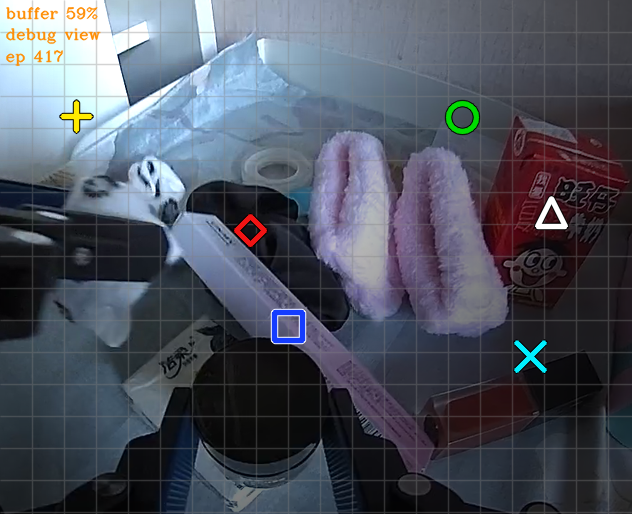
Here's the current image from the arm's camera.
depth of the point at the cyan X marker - 7.5 inches
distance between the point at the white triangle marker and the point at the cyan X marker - 2.9 inches
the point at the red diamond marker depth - 7.0 inches
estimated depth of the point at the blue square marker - 5.7 inches
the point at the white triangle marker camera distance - 6.2 inches
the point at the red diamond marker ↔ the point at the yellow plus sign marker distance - 6.7 inches
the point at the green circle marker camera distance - 10.3 inches
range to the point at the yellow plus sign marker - 9.8 inches
